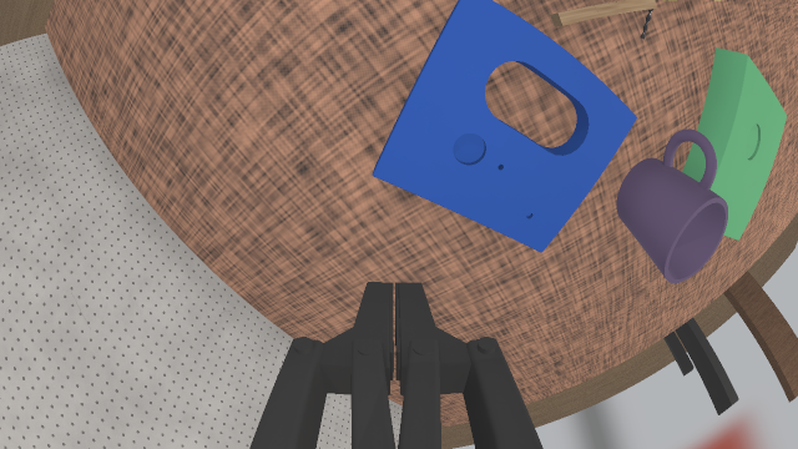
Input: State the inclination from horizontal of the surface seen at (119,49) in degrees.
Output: 0 degrees
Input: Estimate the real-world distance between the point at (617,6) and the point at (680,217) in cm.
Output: 15.3 cm
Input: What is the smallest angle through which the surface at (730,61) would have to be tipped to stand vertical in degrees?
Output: 0 degrees
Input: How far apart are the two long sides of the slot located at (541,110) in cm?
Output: 4.3 cm
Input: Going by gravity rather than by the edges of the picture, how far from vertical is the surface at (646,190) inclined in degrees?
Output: 3 degrees
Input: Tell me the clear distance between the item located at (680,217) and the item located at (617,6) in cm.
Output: 9.6 cm
